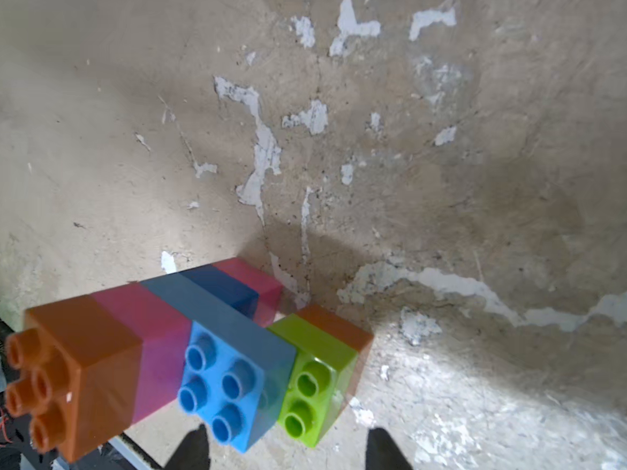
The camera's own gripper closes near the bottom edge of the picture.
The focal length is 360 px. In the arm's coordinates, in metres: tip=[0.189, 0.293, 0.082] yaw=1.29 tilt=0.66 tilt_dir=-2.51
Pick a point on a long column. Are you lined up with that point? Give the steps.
Long column: at (134, 349)
Where the gripper would land if lowered straight down: (340, 393)
Error right in the image ≈ -0.046 m
Error up in the image ≈ 0.020 m
Image right, in the arm's axes = (cos(yaw), sin(yaw)) = (cos(1.29), sin(1.29)) = (0.277, 0.961)
Image up, in the arm's axes = (-sin(yaw), cos(yaw)) = (-0.961, 0.277)
Move = error right × image right + error up × image up = -0.046 × (0.277, 0.961) + 0.020 × (-0.961, 0.277) = (-0.032, -0.039) m
Target = tip + move = (0.189, 0.293) + (-0.032, -0.039) = (0.157, 0.254) m
Length of the move = √((-0.032)² + (-0.039)²) = 0.050 m
Lined up (within 0.02 m)? 0.050 ≥ 0.02, so no
